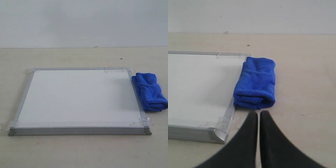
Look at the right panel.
How far is the cloth seen at (x=255, y=83) to the table seen at (x=324, y=70) (cm)?
Answer:
20.0 centimetres.
Is it the table seen at (x=324, y=70) or the cloth seen at (x=255, y=83) that's farther from the camera?
Answer:
The table.
Before I do anything, I need to know how wide the cloth seen at (x=255, y=83) is. [cm]
Answer:
9.0 centimetres.
